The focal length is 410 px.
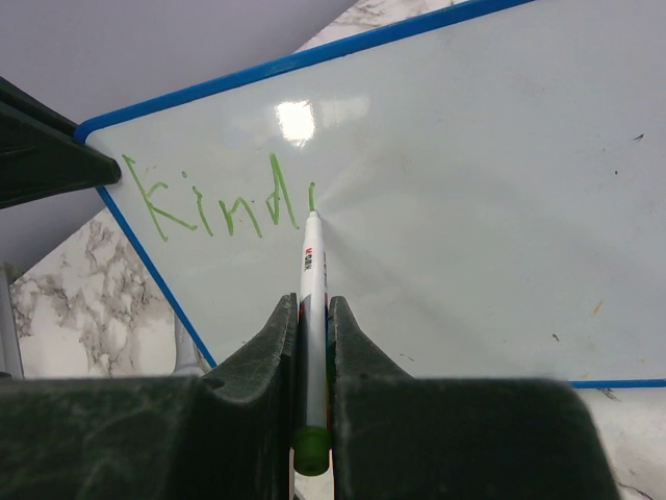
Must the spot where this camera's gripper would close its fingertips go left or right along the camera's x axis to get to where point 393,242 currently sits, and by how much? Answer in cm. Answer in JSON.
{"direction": "right", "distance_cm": 3.4}

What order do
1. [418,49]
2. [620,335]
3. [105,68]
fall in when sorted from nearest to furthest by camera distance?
[418,49], [620,335], [105,68]

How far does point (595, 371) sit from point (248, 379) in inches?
8.80

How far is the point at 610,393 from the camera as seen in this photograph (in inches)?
9.56

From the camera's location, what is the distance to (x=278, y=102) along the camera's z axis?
17.5cm

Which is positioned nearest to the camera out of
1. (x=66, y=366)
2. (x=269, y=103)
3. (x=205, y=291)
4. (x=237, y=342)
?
(x=269, y=103)

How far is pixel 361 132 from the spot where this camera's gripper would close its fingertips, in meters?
0.077

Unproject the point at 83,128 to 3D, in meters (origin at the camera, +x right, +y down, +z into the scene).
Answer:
(-0.127, -0.062, 0.203)

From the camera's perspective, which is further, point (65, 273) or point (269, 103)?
point (65, 273)

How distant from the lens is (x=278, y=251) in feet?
0.727

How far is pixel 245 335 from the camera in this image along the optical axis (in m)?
0.268

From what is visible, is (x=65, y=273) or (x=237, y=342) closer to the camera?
(x=237, y=342)

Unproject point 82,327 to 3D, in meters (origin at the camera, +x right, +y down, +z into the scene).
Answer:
(-0.275, 0.081, 0.437)

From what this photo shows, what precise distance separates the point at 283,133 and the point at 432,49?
2.79 inches

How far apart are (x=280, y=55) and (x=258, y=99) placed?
50.7 cm

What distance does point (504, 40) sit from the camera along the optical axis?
0.474 ft

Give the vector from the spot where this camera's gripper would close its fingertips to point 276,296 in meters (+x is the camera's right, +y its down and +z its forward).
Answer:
(-0.030, 0.006, 0.092)

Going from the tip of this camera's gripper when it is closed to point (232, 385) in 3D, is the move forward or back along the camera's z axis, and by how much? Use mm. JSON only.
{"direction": "back", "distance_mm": 76}

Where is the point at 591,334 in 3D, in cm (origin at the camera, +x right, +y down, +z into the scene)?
(13.3, 4.3, 21.1)

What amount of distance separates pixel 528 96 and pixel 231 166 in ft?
0.434

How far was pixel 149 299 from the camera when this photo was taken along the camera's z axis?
0.424 metres

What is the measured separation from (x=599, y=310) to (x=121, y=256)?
0.476 meters

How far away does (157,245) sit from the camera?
23.8cm

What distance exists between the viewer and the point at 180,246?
0.770 feet

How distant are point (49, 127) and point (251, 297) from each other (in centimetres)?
13.4

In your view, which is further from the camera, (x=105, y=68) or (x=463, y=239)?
(x=105, y=68)

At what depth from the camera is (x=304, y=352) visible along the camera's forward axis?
111mm
